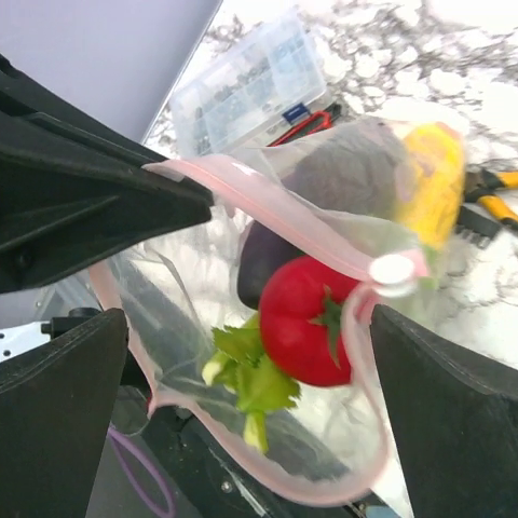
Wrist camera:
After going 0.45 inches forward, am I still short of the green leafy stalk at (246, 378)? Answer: yes
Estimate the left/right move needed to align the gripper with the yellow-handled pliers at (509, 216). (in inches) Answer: right: 8.3 inches
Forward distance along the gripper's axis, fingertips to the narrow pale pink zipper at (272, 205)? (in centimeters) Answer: 3.8 centimeters
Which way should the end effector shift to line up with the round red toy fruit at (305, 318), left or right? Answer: right
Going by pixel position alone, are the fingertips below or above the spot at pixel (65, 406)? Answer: above
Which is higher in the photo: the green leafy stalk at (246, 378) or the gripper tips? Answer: the gripper tips
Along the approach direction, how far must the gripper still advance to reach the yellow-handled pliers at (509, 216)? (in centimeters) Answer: 17.1 centimeters
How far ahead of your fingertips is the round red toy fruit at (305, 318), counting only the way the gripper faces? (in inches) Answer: 1.8 inches
